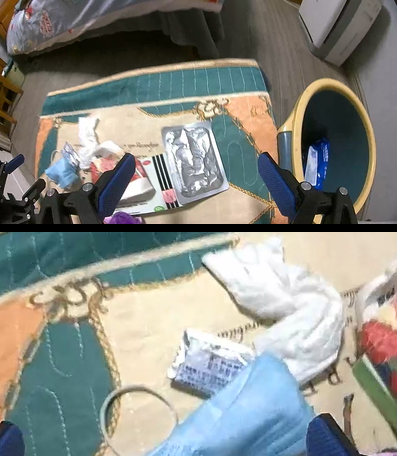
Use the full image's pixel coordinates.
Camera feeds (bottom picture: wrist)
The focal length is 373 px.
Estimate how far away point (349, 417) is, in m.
0.184
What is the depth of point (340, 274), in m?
0.224
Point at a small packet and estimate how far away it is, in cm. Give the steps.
Position in the image: (207, 367)
Endpoints: (198, 396), (221, 337)
Span in pixels = sqrt((221 - 198)^2 + (396 - 337)^2) = 63 px
Real span: about 3.5 cm
Distance from the camera = focal length * real span / span in pixels = 373 * 3.5 / 63 = 20.7 cm
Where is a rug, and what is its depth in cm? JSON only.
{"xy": [22, 358], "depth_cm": 20.5}
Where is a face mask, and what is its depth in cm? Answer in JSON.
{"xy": [222, 431], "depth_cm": 14.8}
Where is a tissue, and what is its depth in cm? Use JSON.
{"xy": [288, 297], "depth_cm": 20.4}
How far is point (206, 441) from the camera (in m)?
0.147
